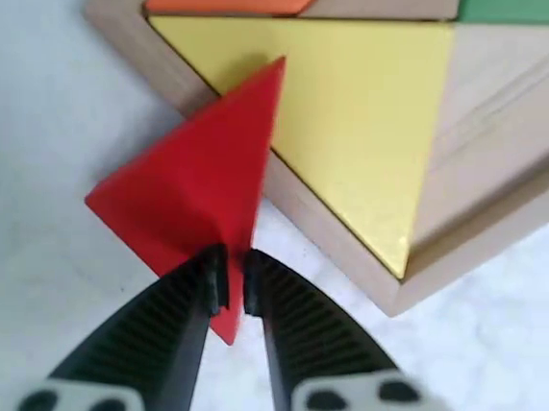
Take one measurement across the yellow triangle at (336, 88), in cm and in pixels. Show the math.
True span ≈ 4.4 cm
Endpoints: (275, 148), (404, 23)
Span in the image = sqrt((404 - 275)^2 + (148 - 23)^2) = 180 px
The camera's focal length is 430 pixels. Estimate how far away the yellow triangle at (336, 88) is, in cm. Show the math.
Distance = focal length * true span / span in the image = 430 * 4.4 / 180 = 10.5 cm
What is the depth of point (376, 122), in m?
0.115
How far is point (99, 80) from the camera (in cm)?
11.6
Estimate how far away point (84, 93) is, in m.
0.117
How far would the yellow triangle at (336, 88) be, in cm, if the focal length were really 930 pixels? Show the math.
Distance = focal length * true span / span in the image = 930 * 4.4 / 180 = 22.7 cm
